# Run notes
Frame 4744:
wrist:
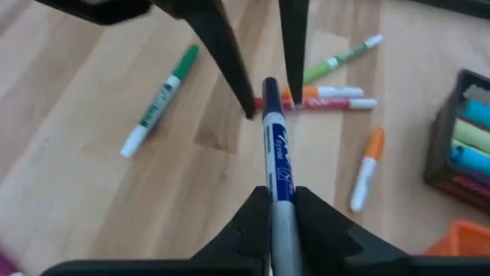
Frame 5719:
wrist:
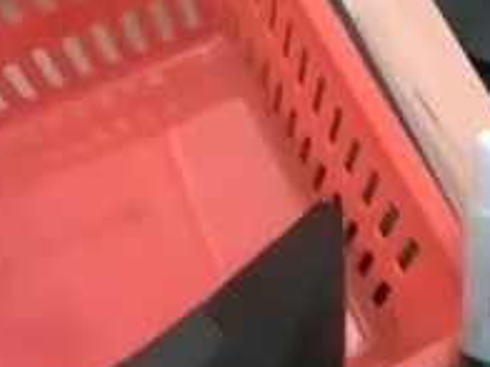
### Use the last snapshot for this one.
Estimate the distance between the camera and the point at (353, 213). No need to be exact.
It's about 6 inches away.

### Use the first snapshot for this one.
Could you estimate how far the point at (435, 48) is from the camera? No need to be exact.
Close to 14 inches.

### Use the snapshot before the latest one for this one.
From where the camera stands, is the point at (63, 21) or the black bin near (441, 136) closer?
The black bin near (441, 136), I think.

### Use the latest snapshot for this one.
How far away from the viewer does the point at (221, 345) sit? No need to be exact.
Maybe 3 inches.

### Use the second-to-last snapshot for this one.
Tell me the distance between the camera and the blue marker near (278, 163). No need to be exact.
Estimated at 4 inches.

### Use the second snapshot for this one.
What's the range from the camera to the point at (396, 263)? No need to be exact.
6 inches, roughly.

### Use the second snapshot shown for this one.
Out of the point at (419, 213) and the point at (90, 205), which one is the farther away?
It's the point at (90, 205).

